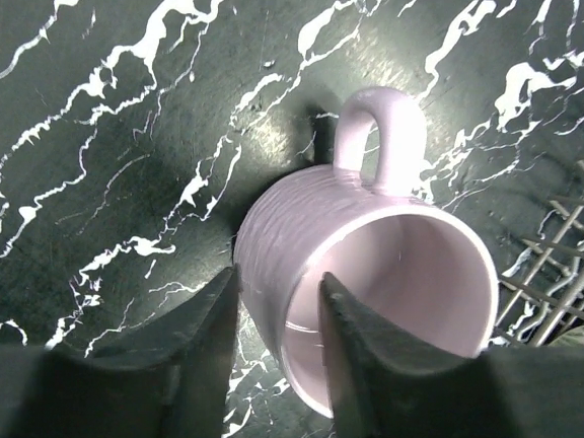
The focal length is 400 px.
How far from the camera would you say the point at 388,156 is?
14.7 cm

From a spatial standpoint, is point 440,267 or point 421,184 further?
point 421,184

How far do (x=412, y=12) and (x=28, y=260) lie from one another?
234 millimetres

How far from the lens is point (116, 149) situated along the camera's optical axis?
19.0 cm

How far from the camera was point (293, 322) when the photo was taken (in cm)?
22.9

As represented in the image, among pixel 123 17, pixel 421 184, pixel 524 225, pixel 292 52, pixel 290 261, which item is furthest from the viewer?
pixel 524 225

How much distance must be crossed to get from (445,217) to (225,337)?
0.287ft

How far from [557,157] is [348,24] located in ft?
0.527

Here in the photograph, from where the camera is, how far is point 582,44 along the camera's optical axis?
0.793 feet

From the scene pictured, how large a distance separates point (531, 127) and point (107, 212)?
250mm

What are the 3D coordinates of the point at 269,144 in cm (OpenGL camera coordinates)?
(-1.2, 3.9, -20.8)

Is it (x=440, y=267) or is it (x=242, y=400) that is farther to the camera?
(x=242, y=400)

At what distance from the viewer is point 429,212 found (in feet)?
0.459

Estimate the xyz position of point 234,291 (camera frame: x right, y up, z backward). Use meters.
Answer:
(-0.019, -0.024, -0.134)

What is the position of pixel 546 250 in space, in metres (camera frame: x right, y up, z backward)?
(0.166, -0.021, -0.259)

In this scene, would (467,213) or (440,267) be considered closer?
(440,267)

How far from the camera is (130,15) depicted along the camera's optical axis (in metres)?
0.180

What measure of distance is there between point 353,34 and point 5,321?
0.230 meters

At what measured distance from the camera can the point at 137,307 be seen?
0.209m

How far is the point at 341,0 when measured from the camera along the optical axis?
0.661ft

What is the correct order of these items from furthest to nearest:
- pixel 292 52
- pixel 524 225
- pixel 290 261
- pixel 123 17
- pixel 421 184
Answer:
pixel 524 225, pixel 421 184, pixel 292 52, pixel 123 17, pixel 290 261

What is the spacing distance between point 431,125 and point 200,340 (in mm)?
193

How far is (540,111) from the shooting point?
0.245 metres
